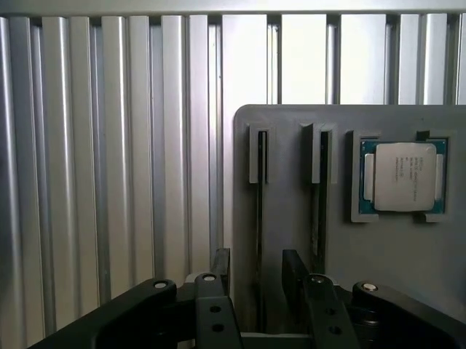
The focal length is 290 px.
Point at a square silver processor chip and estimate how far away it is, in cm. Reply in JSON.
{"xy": [405, 165], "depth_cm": 17.3}
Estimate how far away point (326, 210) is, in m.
0.17
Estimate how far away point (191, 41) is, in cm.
19.3
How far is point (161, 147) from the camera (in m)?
0.20
